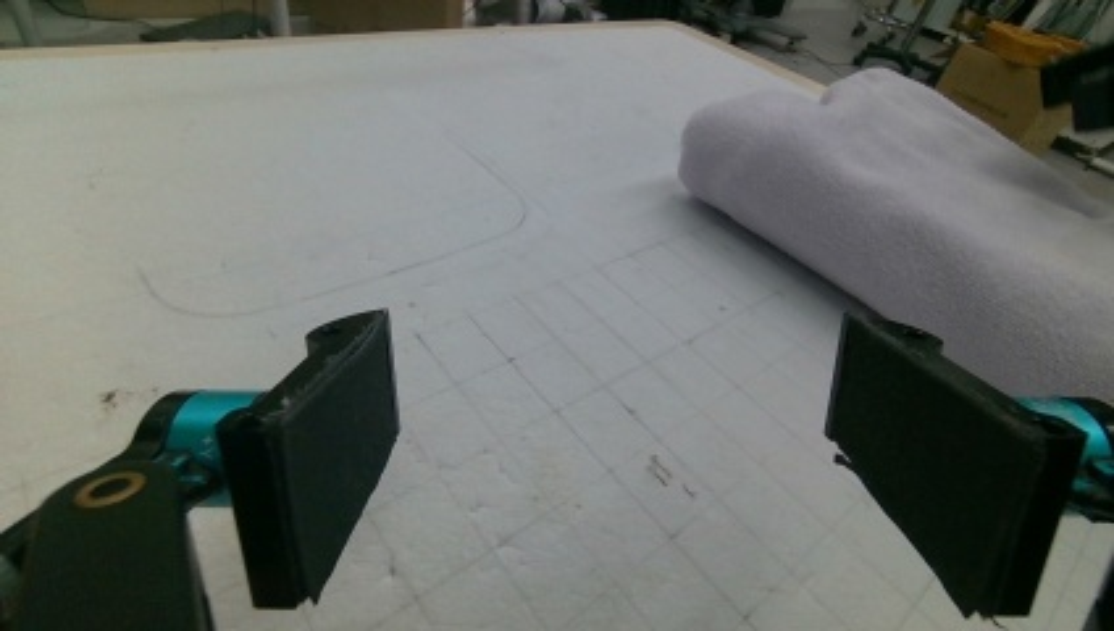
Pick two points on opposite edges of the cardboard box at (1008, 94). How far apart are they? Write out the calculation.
Actual span: about 48.4 cm
Edge pixels: (952, 58), (1060, 128)
Span in the image = sqrt((1060 - 952)^2 + (128 - 58)^2) = 129 px
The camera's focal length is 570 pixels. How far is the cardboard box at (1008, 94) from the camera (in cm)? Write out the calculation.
Depth = focal length * actual span / span in the image = 570 * 48.4 / 129 = 213.9 cm
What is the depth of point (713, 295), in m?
0.225
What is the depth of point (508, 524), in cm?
14.0
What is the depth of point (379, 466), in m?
0.089
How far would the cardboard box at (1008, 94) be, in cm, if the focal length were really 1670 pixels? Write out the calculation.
Depth = focal length * actual span / span in the image = 1670 * 48.4 / 129 = 626.6 cm
